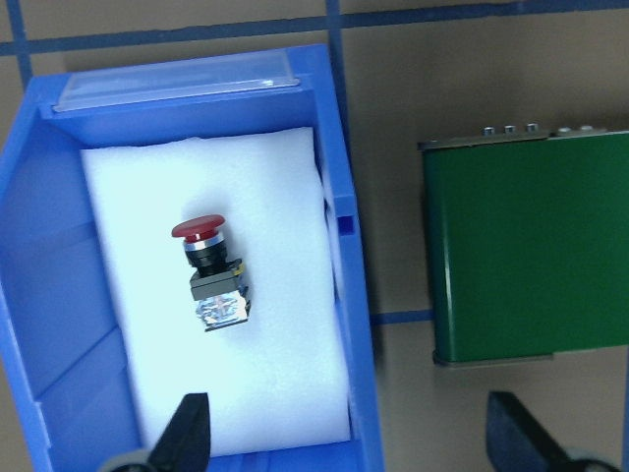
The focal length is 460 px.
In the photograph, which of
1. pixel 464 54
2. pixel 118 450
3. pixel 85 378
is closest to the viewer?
pixel 85 378

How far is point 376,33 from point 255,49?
9.3 cm

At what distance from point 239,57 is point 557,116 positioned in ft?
0.82

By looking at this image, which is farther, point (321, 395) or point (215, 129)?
point (321, 395)

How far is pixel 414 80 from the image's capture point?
354 millimetres

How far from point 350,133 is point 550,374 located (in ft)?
0.91

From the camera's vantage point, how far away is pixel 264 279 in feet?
1.14

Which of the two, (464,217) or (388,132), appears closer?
(464,217)

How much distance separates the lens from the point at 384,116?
0.36m

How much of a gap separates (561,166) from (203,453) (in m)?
0.28

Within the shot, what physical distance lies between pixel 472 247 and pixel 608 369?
0.694ft

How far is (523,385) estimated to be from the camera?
40.8 cm

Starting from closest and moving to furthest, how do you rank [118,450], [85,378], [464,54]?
1. [85,378]
2. [118,450]
3. [464,54]

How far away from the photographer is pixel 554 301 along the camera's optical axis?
1.054ft

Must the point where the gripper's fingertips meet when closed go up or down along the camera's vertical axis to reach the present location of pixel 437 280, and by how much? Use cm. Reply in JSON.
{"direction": "up", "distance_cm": 2.7}

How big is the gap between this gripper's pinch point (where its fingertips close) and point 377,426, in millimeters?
129

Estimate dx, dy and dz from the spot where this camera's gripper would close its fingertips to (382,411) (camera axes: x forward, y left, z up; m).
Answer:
(0.247, -0.046, -0.097)

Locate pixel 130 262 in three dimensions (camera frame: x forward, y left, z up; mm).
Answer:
(346, 142, -18)

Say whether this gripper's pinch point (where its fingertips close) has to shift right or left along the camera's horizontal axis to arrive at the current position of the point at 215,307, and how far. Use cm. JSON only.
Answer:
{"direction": "left", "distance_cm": 8.4}

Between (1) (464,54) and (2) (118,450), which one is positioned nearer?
(2) (118,450)

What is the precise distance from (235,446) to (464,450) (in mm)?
209

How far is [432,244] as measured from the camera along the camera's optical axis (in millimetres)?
322

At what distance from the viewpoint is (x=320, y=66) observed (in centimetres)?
29.4

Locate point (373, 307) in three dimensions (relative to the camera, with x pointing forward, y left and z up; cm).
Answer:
(38.5, -4.8, -5.9)

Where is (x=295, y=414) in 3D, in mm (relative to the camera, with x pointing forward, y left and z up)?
(366, 17, -142)

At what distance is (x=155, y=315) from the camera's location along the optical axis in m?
0.35

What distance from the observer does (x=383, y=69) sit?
352 millimetres
